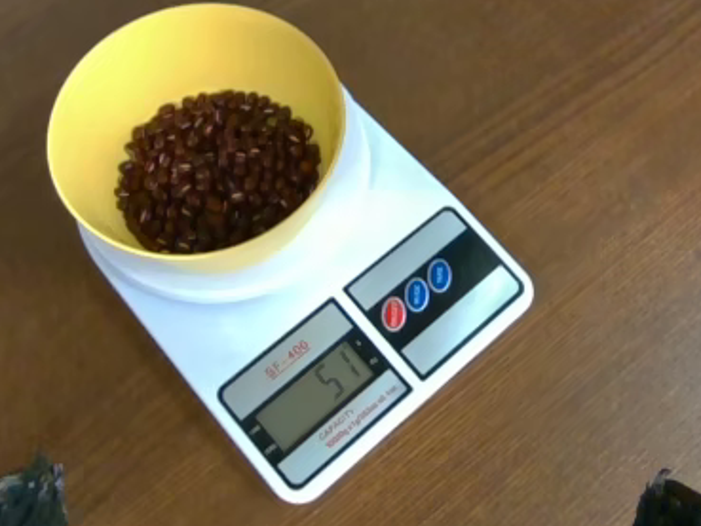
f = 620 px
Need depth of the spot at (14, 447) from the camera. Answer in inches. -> Looks like 11.1 in.
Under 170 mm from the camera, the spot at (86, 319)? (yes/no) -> no
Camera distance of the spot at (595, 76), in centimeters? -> I'd estimate 35.9 cm.
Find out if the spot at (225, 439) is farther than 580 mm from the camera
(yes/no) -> no
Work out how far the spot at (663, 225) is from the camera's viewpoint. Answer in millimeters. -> Close to 320 mm.
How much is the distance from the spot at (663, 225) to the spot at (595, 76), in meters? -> Just about 0.098 m.
